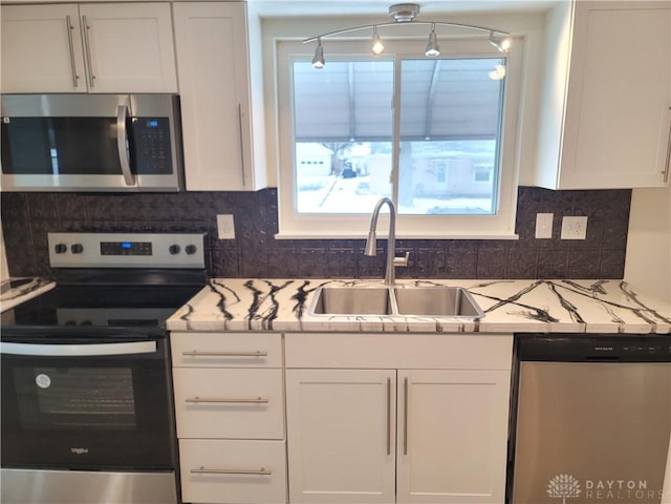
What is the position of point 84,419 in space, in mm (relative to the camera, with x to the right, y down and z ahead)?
(-958, 638, 1698)

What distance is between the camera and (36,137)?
70.5 inches

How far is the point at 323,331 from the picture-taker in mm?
1650

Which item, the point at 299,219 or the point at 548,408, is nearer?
the point at 548,408

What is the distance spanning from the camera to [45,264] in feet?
7.30

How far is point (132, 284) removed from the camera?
7.01 ft

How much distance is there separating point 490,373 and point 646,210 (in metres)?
1.12

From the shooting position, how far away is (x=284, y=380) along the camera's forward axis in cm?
170

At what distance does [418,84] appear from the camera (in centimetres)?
209

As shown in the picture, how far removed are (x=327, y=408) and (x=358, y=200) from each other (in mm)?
1007

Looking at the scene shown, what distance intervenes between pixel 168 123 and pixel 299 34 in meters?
0.73

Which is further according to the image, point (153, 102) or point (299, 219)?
point (299, 219)

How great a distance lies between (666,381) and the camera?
5.29 ft

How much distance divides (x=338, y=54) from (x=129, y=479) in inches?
79.1

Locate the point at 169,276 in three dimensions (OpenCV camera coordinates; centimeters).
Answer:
(-80, 12, 213)

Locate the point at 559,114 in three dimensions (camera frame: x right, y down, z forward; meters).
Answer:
(0.89, -0.55, 1.78)

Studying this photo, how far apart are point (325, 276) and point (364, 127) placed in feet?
2.45

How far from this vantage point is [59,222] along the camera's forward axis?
2189 millimetres

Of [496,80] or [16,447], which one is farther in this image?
[496,80]

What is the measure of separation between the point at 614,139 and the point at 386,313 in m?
1.16

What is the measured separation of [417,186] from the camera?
2184mm
